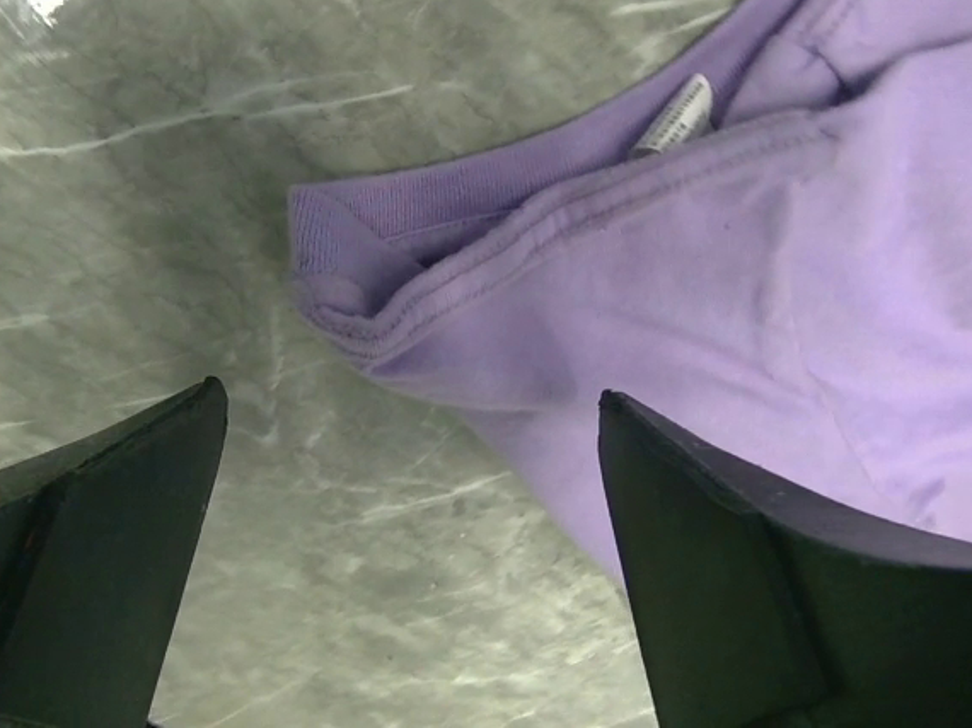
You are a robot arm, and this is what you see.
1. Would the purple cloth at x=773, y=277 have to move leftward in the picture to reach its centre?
yes
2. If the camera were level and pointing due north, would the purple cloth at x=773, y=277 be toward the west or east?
east
